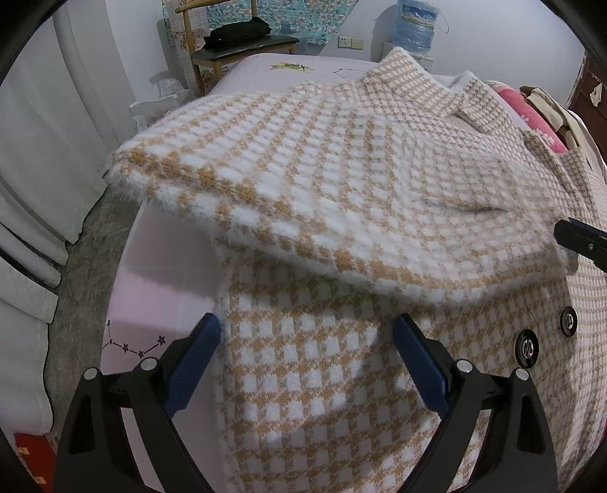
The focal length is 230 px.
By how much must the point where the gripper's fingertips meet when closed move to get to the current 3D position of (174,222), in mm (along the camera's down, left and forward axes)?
(-57, 86, 8)

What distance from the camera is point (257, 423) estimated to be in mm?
81

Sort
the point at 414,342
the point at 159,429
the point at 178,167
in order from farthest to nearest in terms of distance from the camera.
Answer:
1. the point at 414,342
2. the point at 178,167
3. the point at 159,429

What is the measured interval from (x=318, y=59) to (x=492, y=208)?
0.374 meters

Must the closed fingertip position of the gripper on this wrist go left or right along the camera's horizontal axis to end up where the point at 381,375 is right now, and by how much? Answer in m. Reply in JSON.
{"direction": "right", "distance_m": 0.037}

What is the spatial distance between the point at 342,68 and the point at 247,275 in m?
0.362

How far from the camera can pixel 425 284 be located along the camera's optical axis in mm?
82

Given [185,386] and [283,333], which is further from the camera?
[283,333]

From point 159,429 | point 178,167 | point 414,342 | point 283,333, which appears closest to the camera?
point 159,429

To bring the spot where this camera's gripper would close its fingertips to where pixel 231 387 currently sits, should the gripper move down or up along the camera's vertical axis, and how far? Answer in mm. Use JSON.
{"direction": "down", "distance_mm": 24}

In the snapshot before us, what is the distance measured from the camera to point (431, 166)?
0.437 ft

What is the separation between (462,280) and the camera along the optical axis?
0.280 ft

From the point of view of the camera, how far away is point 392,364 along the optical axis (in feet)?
0.317

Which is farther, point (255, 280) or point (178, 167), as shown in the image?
point (255, 280)

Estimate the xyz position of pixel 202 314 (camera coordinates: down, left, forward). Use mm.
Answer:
(31, 53, 112)

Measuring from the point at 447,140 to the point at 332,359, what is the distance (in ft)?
0.704

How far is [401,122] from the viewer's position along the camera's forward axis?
18.0 centimetres

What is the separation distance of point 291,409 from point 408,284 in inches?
2.84

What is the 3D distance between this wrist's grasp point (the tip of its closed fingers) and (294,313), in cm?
2.3

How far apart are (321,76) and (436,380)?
0.350m

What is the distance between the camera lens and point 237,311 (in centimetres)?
10.5

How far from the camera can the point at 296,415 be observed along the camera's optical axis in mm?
85

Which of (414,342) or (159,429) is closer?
(159,429)

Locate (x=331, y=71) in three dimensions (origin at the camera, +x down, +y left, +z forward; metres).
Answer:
(-0.275, -0.042, 0.268)

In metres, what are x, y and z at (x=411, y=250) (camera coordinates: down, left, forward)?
(-0.002, -0.047, 0.095)

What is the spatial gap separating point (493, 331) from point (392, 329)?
0.070 meters

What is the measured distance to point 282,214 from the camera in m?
0.070
